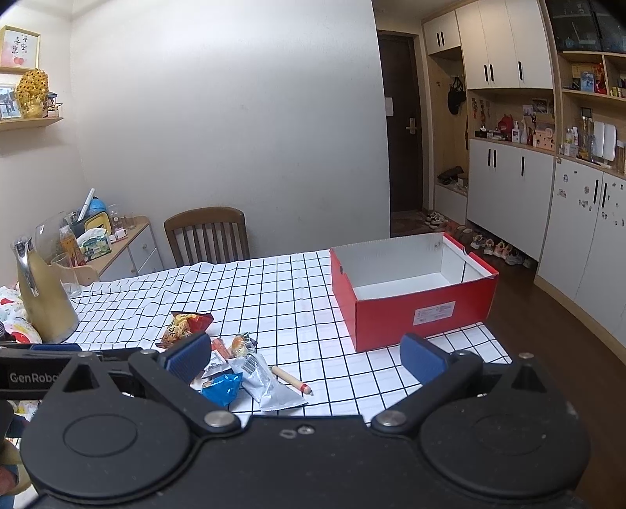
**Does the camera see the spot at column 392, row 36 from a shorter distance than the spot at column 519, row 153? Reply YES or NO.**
NO.

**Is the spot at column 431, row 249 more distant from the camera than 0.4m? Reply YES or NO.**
YES.

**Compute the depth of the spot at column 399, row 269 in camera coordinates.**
Depth: 0.66m.

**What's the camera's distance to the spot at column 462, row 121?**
Depth: 2.55m.

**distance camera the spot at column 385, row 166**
Approximately 1.44m.

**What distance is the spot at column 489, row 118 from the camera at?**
It's 2.09m away.

